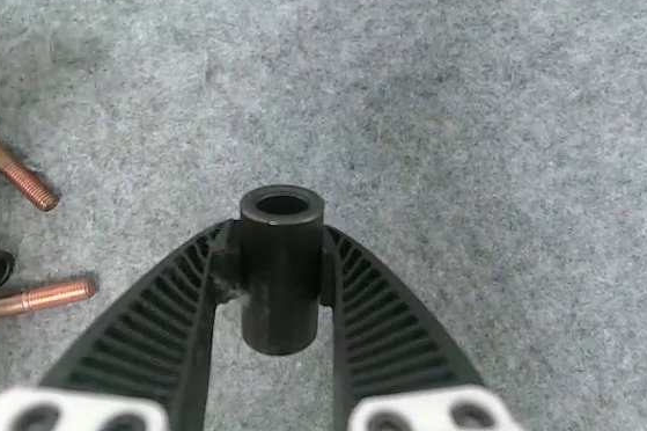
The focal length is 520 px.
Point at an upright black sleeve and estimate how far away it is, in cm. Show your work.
Pixel: (281, 263)
Edges: (261, 352), (272, 185)
Size in pixels = √((272 - 261)² + (352 - 185)²) = 167 px
Physical size ≈ 4.2 cm
Depth = focal length · physical size / size in pixels = 520 · 4.2 / 167 = 13.1 cm
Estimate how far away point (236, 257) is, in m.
0.121
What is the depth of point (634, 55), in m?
0.232
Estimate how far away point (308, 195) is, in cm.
13.1
